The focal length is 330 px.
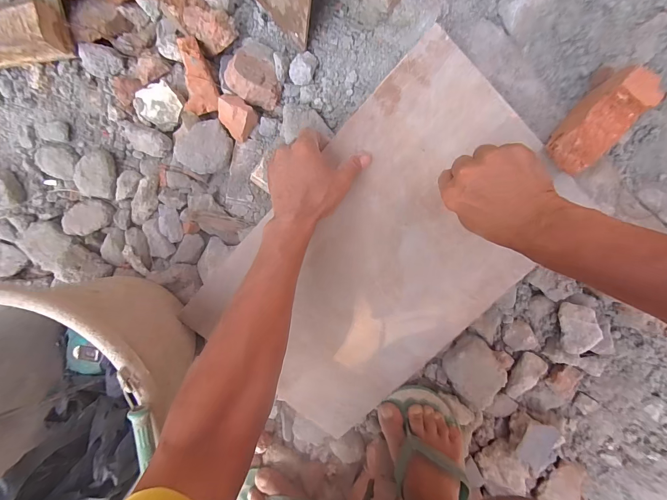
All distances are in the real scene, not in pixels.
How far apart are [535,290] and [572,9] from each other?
0.363 metres

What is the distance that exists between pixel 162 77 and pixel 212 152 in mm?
137

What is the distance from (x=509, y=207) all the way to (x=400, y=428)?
1.168 ft

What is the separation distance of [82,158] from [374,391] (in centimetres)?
54.1

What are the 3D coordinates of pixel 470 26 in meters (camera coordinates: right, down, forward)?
(0.162, -0.262, 0.381)

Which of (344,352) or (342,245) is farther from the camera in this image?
(344,352)

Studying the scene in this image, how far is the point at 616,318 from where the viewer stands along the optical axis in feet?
1.490

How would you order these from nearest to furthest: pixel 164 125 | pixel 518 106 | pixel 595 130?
pixel 595 130 → pixel 518 106 → pixel 164 125

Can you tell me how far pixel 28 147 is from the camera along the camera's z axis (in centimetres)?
48.3

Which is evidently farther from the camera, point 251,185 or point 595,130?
point 251,185

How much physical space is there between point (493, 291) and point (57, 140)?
0.650 meters

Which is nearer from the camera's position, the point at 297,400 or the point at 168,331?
the point at 168,331

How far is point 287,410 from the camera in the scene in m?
0.535

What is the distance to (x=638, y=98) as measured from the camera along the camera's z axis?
329 millimetres

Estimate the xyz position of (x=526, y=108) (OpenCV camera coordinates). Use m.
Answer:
(0.239, -0.174, 0.400)

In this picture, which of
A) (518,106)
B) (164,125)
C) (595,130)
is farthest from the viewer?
(164,125)

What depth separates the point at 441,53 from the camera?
0.357 meters

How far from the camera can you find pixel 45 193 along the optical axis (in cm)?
49.2

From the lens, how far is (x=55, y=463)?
0.314 m

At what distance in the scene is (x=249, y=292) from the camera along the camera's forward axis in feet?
0.953

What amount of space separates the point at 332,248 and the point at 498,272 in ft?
0.734

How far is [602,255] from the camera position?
23.4 centimetres

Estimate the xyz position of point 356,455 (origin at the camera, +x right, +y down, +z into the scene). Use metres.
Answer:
(0.036, 0.321, 0.511)
